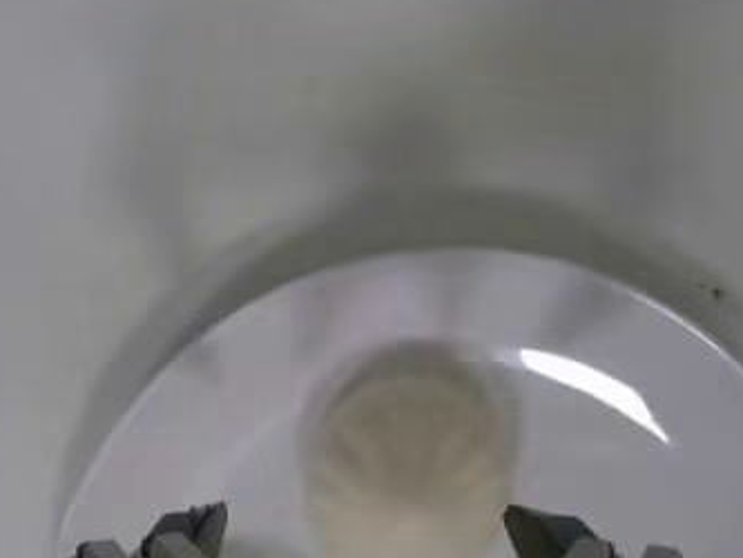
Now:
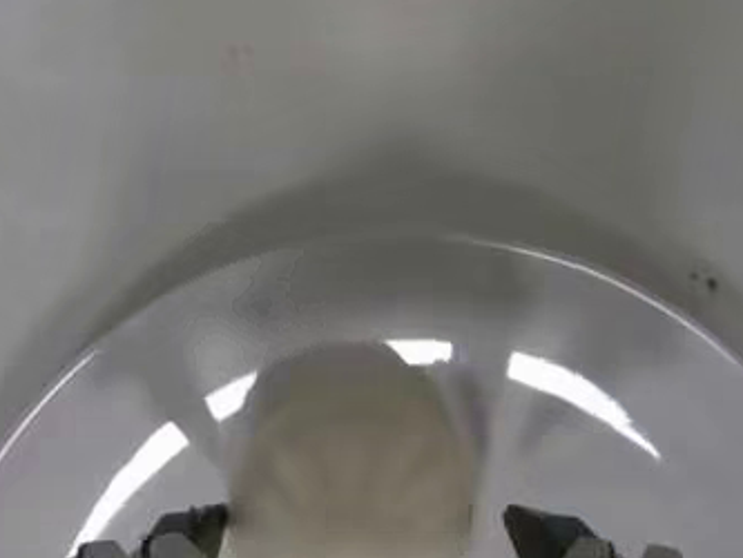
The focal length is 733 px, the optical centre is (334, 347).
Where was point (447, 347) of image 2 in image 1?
[486, 347]
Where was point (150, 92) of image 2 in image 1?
[226, 121]
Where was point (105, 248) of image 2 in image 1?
[185, 258]
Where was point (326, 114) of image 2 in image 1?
[380, 142]
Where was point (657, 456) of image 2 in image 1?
[669, 444]
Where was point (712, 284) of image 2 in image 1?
[717, 293]
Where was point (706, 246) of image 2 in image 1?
[711, 261]
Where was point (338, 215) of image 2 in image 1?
[389, 231]
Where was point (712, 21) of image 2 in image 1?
[721, 62]
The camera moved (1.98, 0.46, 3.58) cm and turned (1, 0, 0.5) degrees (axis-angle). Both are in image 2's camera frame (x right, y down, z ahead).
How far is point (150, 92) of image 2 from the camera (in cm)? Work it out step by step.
Same point in image 1: (226, 121)
Lens distortion: small
With the camera's turn undone = (226, 121) rotated by (-1, 0, -0.5) degrees = (225, 136)
Disparity in x = 225 - 150 = 75 px
Pixels from centre = 225 - 334 = -109 px
Depth = (focal length * move right - pixels from centre * move ahead) / disparity = (733 * 1.98 - (-109) * 3.58) / 75 = (1451.34 - (-390.22)) / 75 = 1841.56 / 75 = 24.6 cm
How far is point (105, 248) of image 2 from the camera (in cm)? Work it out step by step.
Same point in image 1: (185, 258)
Lens distortion: small
With the camera's turn undone = (185, 258) rotated by (-1, 0, -0.5) degrees = (185, 272)
Disparity in x = 185 - 105 = 80 px
Pixels from centre = 185 - 334 = -149 px
Depth = (focal length * move right - pixels from centre * move ahead) / disparity = (733 * 1.98 - (-149) * 3.58) / 80 = (1451.34 - (-533.42)) / 80 = 1984.76 / 80 = 24.8 cm
